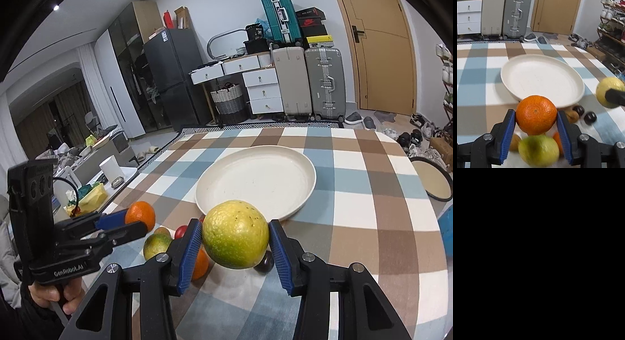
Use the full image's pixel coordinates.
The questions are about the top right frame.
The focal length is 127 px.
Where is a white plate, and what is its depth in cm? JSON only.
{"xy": [519, 68], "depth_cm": 36.6}
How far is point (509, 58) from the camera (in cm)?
42.5
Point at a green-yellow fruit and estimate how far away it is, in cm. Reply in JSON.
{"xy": [539, 150], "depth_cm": 14.3}
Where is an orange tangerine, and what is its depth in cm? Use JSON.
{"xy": [536, 114], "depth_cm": 11.0}
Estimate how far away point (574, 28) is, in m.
2.727
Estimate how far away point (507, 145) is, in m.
0.081
